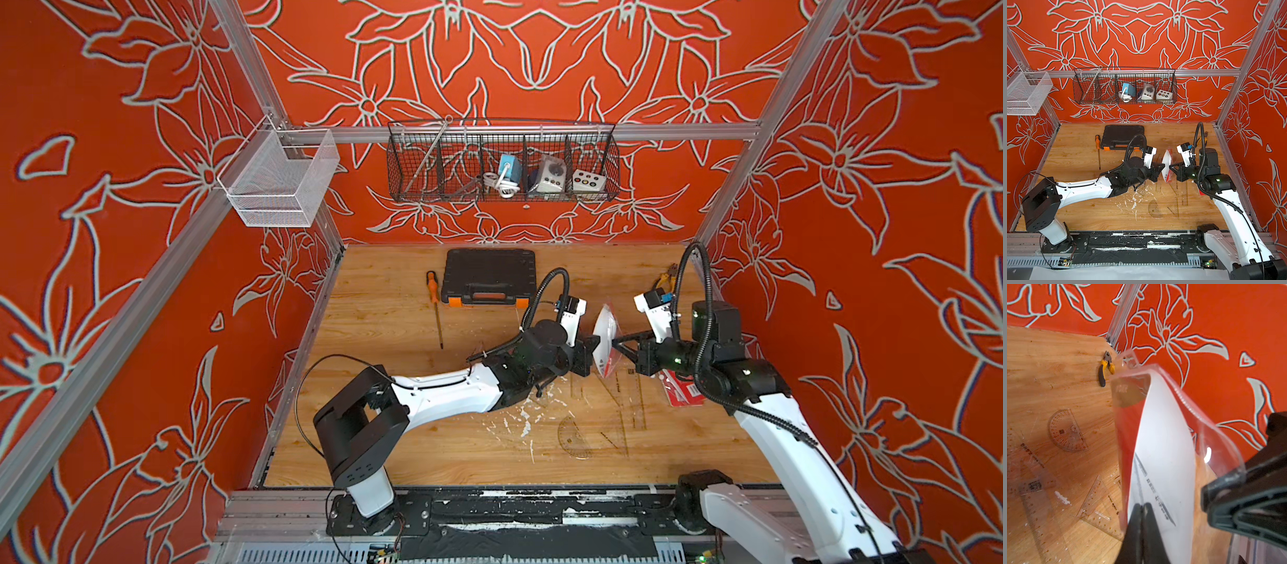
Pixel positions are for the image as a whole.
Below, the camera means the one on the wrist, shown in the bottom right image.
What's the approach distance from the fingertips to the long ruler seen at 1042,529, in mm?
67 mm
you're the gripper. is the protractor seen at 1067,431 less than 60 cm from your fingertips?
yes
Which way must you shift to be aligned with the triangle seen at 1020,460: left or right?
left
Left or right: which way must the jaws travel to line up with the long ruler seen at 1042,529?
left
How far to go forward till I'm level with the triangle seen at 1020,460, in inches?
5.2 in
